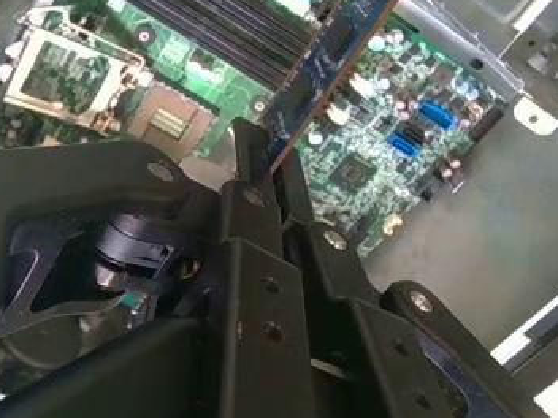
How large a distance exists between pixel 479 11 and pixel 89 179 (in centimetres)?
18.8

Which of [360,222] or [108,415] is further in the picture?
[360,222]

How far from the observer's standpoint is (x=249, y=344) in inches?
3.09

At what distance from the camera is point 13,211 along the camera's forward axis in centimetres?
8.2

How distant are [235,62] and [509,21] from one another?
0.159m

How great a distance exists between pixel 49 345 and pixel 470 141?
260mm

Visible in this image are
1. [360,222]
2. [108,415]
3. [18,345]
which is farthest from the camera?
[360,222]

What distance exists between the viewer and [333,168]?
14.98 inches

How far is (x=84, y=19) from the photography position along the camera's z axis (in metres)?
0.320

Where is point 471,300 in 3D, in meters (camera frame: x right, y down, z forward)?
(0.095, 0.045, 0.320)

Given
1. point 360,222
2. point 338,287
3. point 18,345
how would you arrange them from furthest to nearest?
point 360,222 > point 18,345 > point 338,287

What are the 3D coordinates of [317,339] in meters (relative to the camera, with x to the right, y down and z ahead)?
(0.006, 0.021, 0.102)

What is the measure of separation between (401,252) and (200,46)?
0.175 metres

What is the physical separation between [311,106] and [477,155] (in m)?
0.251

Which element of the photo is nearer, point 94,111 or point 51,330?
point 51,330

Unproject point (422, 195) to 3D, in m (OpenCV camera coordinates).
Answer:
(0.085, -0.008, 0.382)

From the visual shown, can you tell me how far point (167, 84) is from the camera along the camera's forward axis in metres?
0.343

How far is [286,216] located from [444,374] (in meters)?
0.044

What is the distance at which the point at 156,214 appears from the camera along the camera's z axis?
11.0 centimetres

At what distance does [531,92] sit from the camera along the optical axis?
0.711ft

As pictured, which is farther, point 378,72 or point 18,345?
point 378,72

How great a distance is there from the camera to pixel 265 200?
0.128 m

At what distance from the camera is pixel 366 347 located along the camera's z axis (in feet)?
0.295
